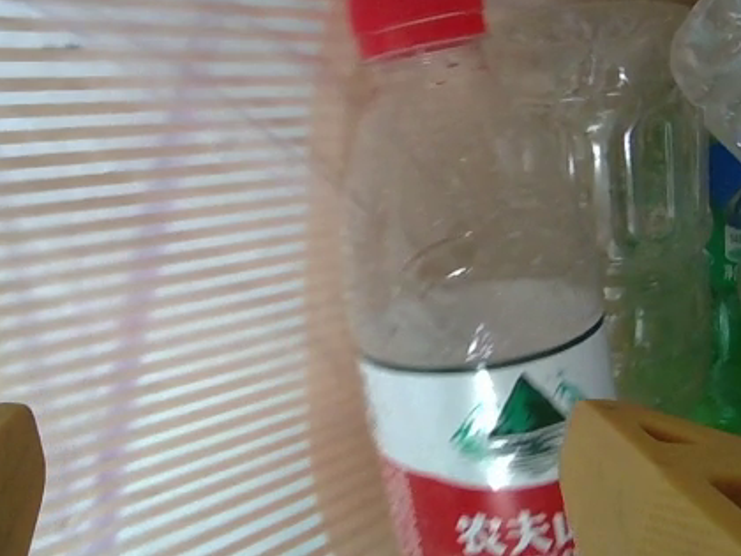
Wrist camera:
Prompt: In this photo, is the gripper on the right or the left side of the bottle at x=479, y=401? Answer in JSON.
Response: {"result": "left"}

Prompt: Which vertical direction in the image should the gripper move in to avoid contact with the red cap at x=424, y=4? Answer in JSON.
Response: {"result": "down"}

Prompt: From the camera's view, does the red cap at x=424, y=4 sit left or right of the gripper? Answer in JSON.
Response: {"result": "right"}

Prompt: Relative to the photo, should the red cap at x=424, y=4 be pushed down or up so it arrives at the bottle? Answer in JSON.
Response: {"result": "down"}

